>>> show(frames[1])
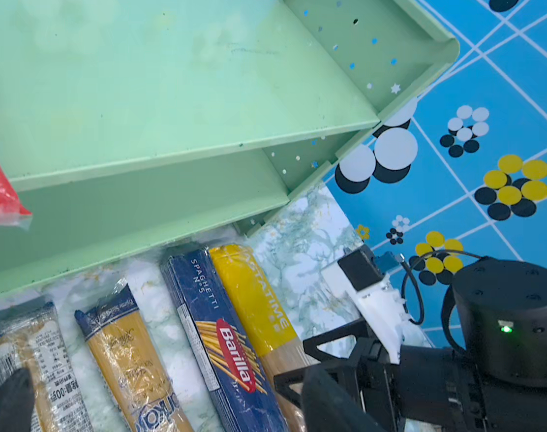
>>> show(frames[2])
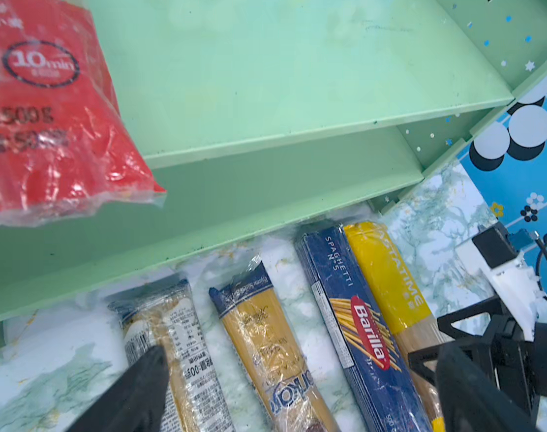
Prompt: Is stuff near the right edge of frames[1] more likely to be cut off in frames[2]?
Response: Yes

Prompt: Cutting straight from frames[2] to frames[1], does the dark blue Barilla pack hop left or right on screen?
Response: Left

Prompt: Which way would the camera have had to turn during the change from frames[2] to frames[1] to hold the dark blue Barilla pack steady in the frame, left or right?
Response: Left

